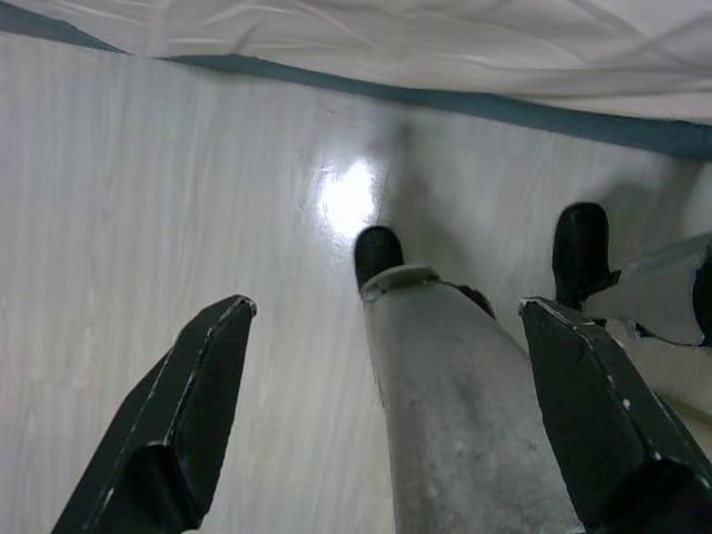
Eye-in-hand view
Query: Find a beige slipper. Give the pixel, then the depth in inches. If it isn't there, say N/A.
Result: N/A
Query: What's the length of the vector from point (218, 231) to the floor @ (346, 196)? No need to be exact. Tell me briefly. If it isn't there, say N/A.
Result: About 7 inches.
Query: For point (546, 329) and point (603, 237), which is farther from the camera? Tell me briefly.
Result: That's point (603, 237).
